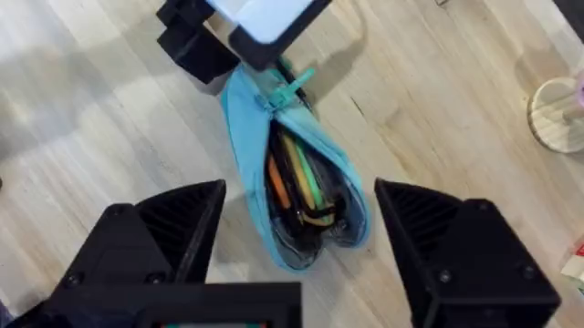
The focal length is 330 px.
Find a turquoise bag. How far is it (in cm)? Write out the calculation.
Pixel: (260, 100)
Opposite edges: (242, 180), (332, 141)
Apparent size = sqrt((332 - 242)^2 + (180 - 141)^2) = 98 px
Actual size: about 9.5 cm
Depth = focal length * actual size / apparent size = 330 * 9.5 / 98 = 32.0 cm
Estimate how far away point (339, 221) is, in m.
0.36
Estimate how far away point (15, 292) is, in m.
0.36
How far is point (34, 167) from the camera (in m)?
0.37
